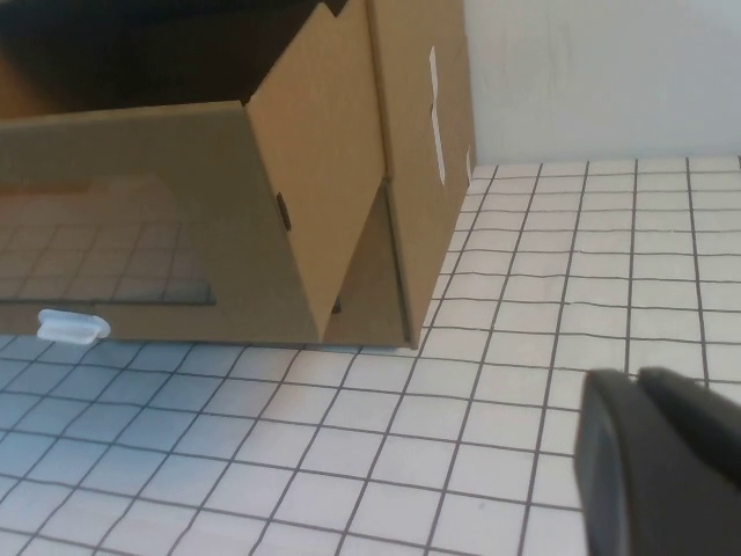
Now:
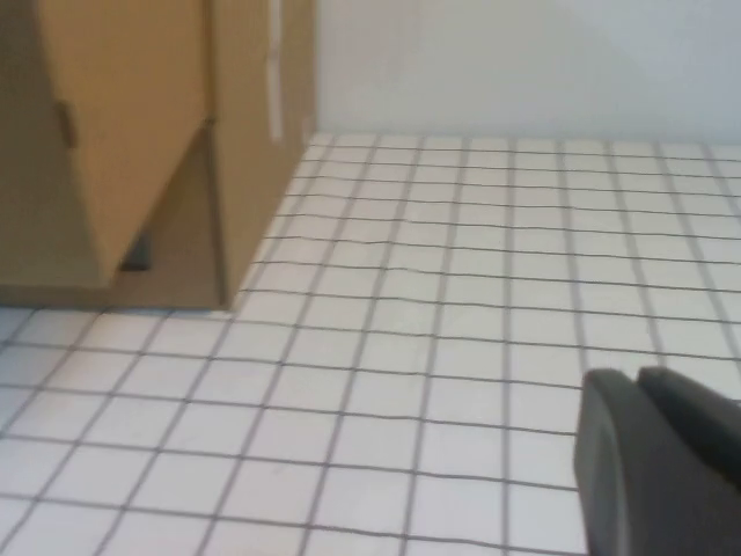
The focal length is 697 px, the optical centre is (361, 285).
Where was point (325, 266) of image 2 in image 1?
[503, 302]
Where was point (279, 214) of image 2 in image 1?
[450, 251]
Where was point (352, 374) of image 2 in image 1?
[544, 412]
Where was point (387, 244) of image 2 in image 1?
[563, 278]
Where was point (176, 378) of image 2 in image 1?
[374, 412]
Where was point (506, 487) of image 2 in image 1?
hidden
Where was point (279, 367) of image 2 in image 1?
[469, 404]
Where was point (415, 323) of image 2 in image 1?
[601, 359]
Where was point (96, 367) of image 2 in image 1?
[303, 401]
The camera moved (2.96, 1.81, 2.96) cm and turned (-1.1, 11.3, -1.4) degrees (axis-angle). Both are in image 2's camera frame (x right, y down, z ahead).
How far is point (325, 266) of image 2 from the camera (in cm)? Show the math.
Match in image 1: (503, 302)
Lens distortion: small
Without the rotation = (503, 302) rotated by (1.1, -11.3, 1.4) degrees = (363, 290)
Shift in x = 363 - 325 = 38 px
Pixels from centre = 363 - 361 = 2 px
Depth = (focal length × move right - pixels from centre × move ahead) / shift = (697 × 2.96 - 2 × 2.96) / 38 = (2063.12 - 5.92) / 38 = 2057.2 / 38 = 54.1 cm
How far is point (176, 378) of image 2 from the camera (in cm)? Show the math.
Match in image 1: (374, 412)
Lens distortion: small
Without the rotation = (374, 412) rotated by (1.1, -11.3, 1.4) degrees = (232, 399)
Shift in x = 232 - 176 = 56 px
Pixels from centre = 232 - 361 = -129 px
Depth = (focal length × move right - pixels from centre × move ahead) / shift = (697 × 2.96 - (-129) × 2.96) / 56 = (2063.12 - (-381.84)) / 56 = 2444.96 / 56 = 43.7 cm
